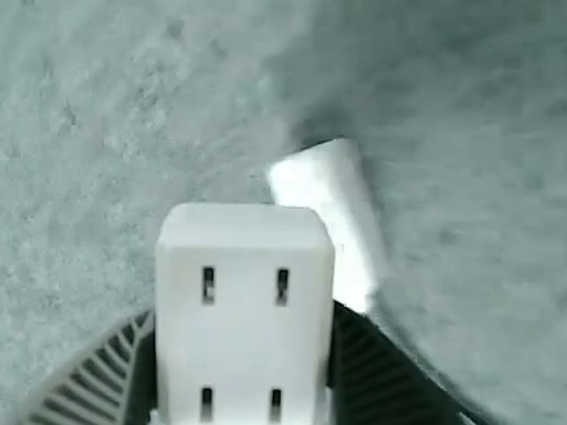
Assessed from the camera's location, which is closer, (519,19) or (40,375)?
(519,19)

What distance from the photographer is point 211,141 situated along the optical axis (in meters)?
0.224

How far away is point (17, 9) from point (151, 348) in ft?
0.643

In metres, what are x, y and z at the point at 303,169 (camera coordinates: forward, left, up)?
(0.207, -0.007, 0.015)

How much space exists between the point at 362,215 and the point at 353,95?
4.1 cm

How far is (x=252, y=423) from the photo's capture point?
0.110 meters

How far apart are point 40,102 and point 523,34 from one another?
0.617 feet

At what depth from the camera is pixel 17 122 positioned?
0.258 metres

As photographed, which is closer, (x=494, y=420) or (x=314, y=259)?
(x=314, y=259)

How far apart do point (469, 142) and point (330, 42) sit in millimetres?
56

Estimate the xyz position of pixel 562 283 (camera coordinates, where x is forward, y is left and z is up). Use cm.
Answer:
(19.6, -8.7, -2.2)

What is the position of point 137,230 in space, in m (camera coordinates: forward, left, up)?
(0.246, 0.061, -0.007)

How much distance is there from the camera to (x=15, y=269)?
0.895 feet

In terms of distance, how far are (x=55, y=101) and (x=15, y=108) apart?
24 millimetres

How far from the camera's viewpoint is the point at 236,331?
0.105 m

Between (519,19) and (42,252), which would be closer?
(519,19)

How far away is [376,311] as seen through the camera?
0.726 ft

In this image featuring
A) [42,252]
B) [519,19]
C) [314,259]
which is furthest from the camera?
[42,252]

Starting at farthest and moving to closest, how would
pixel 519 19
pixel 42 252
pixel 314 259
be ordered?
pixel 42 252
pixel 519 19
pixel 314 259

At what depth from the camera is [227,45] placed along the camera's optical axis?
0.216 m

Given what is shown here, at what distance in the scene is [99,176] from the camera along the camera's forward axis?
0.809 feet

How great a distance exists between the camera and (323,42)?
0.672ft

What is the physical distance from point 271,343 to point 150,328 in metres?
0.025
